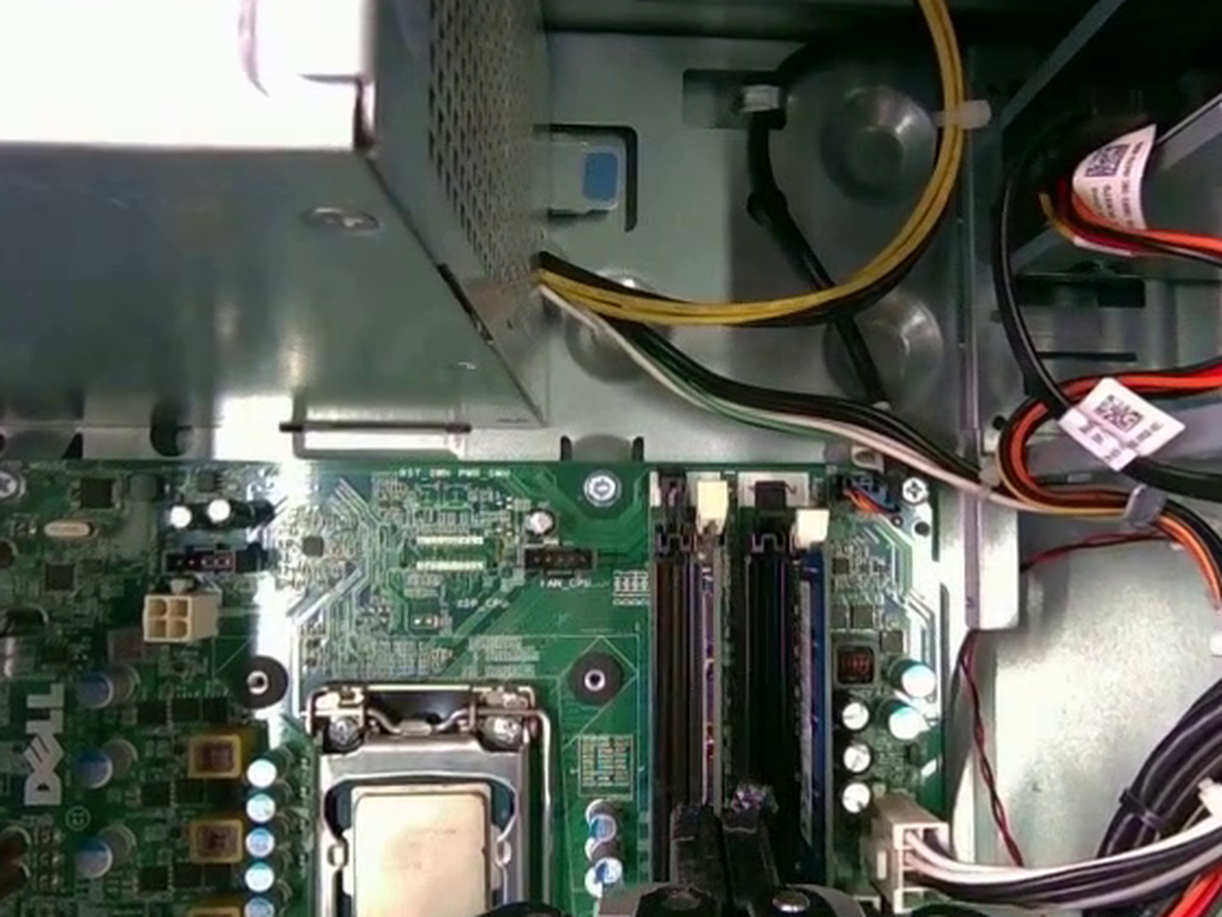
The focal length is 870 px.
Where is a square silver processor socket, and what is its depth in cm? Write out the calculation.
Location: (417, 839)
Edge pixels: (348, 861), (492, 861)
Apparent size = 492 - 348 = 144 px
Physical size ~ 3.1 cm
Depth = focal length * physical size / apparent size = 870 * 3.1 / 144 = 18.7 cm
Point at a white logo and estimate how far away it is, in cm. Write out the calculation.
Location: (44, 752)
Edge pixels: (43, 695), (43, 804)
Apparent size = 804 - 695 = 109 px
Physical size ~ 2.4 cm
Depth = focal length * physical size / apparent size = 870 * 2.4 / 109 = 19.2 cm
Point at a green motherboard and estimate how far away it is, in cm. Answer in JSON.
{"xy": [219, 649], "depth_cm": 19.3}
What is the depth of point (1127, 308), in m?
0.213
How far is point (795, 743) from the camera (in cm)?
18.3
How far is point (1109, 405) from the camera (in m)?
0.131
